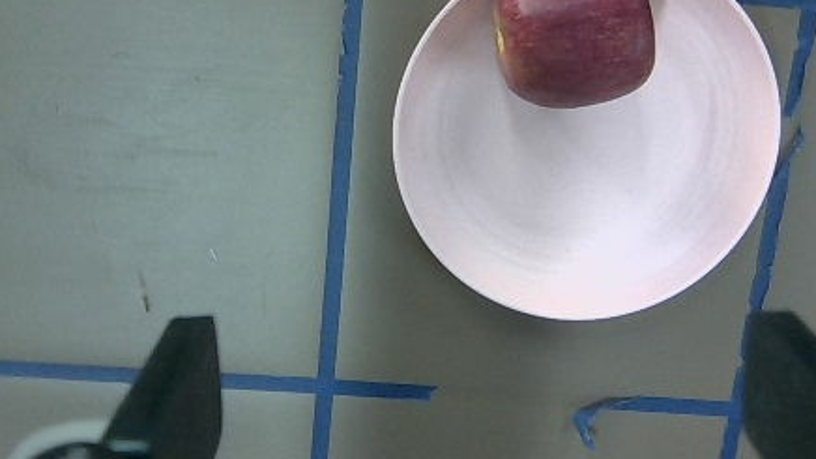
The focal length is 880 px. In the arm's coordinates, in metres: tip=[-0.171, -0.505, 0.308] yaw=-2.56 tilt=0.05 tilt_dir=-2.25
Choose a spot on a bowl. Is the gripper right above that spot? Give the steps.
Bowl: pixel (594, 212)
Where the gripper would land: (422, 95)
Error right in the picture ≈ 0.093 m
Error up in the picture ≈ -0.068 m
Picture right, in the arm's axes = (cos(yaw), sin(yaw)) = (cos(-2.56), sin(-2.56)) = (-0.836, -0.549)
Picture up, in the arm's axes = (-sin(yaw), cos(yaw)) = (0.549, -0.836)
Move = error right * picture right + error up * picture up = 0.093 * (-0.836, -0.549) + (-0.068) * (0.549, -0.836) = (-0.115, 0.006) m
Target = tip + move = (-0.171, -0.505) + (-0.115, 0.006) = (-0.286, -0.499) m
Distance to move = sqrt((-0.115)^2 + 0.006^2) = 0.115 m
Lined up (within 0.02 m)? 0.115 >= 0.02, so no
